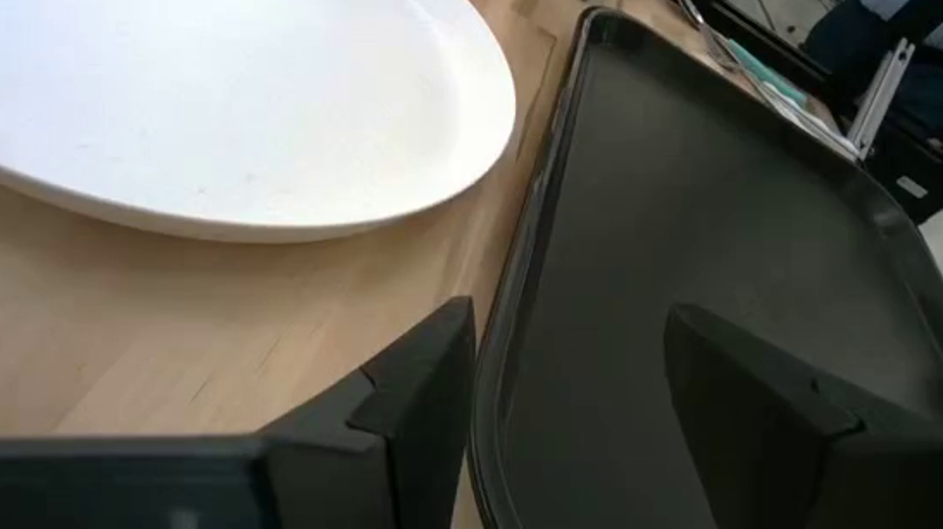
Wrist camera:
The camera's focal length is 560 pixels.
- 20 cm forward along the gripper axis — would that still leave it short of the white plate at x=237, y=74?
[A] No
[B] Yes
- [A]
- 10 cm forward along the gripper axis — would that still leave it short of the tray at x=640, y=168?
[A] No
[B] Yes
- [B]
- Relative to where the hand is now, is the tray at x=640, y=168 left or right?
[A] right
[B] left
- [A]
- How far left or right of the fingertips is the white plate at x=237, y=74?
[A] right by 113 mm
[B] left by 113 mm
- [B]
